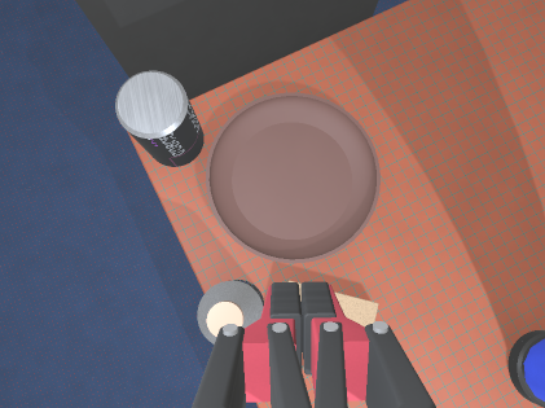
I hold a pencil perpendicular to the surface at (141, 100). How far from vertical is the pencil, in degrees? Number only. 0
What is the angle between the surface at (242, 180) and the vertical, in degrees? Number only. 90
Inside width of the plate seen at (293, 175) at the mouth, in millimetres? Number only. 207
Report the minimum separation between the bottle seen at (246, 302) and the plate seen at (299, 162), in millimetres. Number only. 33
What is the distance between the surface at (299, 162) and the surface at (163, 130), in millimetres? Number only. 181
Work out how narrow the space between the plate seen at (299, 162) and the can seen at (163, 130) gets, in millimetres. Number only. 15
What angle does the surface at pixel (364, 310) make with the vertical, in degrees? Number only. 90
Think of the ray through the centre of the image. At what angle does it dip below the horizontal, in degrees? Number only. 79
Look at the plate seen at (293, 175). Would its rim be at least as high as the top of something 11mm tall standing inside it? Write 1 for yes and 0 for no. 1
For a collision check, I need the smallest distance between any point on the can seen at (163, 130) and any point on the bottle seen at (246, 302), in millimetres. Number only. 159
